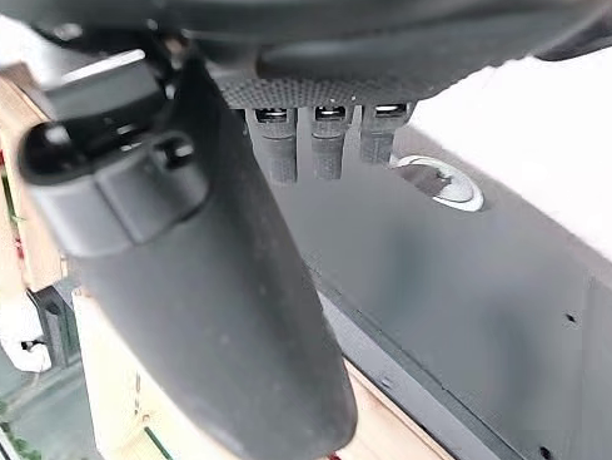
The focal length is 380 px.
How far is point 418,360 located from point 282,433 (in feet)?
0.993

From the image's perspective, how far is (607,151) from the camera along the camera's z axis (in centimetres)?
52.1

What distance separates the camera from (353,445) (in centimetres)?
32.5

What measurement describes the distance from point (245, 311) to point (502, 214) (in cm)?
60.9

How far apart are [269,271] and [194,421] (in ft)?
0.124

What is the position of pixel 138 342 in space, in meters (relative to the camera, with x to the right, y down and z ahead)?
(-0.030, 0.020, 0.066)

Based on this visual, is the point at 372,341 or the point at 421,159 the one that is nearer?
the point at 372,341

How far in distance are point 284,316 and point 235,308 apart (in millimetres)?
13

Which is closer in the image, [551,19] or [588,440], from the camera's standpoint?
[551,19]

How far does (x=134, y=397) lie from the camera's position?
0.472 meters

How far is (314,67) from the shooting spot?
0.066 metres

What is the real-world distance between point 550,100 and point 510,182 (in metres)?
0.124

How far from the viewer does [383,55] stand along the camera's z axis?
6.2 cm

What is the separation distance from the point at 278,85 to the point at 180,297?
0.047 metres

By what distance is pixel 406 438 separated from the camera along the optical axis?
0.336 metres

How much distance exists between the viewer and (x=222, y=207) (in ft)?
0.199

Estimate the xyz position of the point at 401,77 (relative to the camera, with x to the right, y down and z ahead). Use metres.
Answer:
(0.018, -0.029, 0.072)

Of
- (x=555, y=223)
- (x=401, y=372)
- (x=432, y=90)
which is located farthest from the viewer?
(x=555, y=223)

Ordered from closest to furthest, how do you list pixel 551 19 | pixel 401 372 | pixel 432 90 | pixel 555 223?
pixel 551 19 < pixel 432 90 < pixel 401 372 < pixel 555 223

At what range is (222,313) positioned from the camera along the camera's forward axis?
0.066 m

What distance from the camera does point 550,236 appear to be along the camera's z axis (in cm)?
59.1

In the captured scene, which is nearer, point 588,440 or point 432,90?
point 432,90

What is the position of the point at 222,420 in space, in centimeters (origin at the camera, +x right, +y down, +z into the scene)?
(-1.8, 3.9, 7.8)
